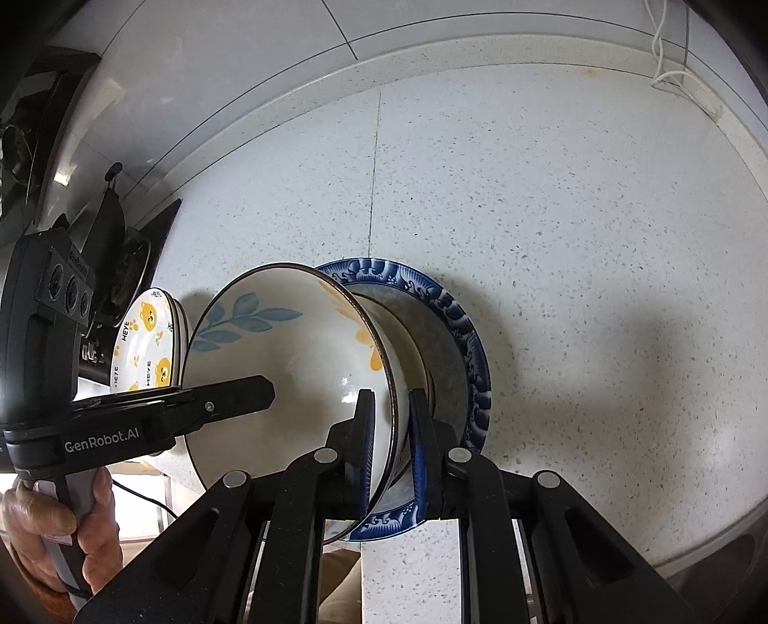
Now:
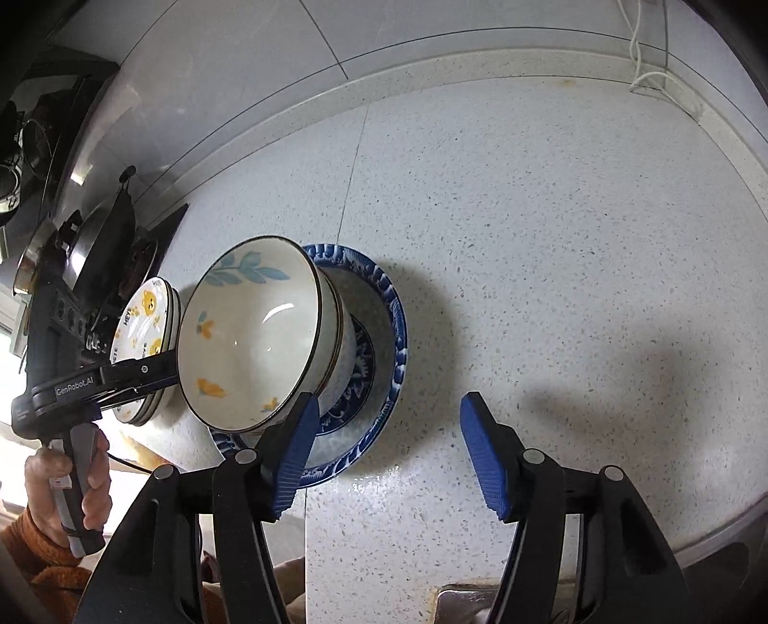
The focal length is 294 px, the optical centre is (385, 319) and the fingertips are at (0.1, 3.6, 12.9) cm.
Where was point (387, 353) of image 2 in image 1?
[451, 382]
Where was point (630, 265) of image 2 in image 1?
[672, 280]
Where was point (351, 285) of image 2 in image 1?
[402, 305]
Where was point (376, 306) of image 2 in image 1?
[434, 328]
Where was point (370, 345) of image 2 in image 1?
[427, 374]
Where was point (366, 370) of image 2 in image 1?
[425, 404]
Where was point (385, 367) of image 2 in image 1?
[448, 398]
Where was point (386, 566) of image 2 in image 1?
[449, 587]
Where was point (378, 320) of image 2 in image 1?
[436, 344]
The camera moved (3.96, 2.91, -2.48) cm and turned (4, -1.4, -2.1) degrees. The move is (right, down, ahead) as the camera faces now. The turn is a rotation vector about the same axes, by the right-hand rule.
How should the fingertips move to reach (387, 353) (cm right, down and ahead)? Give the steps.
In image 1: (451, 382)
Lens distortion: small
Without the rotation = (451, 382) rotated by (-4, 1.4, 2.1) degrees = (457, 407)
Shift in x = 457 − 387 = 70 px
Pixels from centre = 457 − 385 = 72 px
Depth = (focal length × move right − pixels from centre × move ahead) / shift = (294 × 3.96 − 72 × (-2.48)) / 70 = (1164.24 − (-178.56)) / 70 = 1342.8 / 70 = 19.2 cm
Right of the camera = (x − centre x) × depth / focal length = (387 − 385) × 19.2 / 294 = 0.1 cm
Down from the camera = (y − centre y) × depth / focal length = (353 − 319) × 19.2 / 294 = 2.2 cm
Offset = (right, down, depth) − fingertips = (0.1, 2.2, 19.2) − (0.1, 3.6, 12.9) = (0.0, -1.4, 6.3) cm
Between the fingers? no
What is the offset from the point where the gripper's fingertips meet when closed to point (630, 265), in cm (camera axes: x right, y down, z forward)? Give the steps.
In image 1: (672, 280)
Lens distortion: too large to triangulate
Depth by eye ≈ 16.2 cm
Right of the camera ≈ 18.6 cm
Down from the camera ≈ -4.1 cm
Offset = (right, down, depth) − fingertips = (18.6, -4.1, 16.2) − (0.1, 3.6, 12.9) = (18.5, -7.7, 3.3) cm
Between the fingers? no
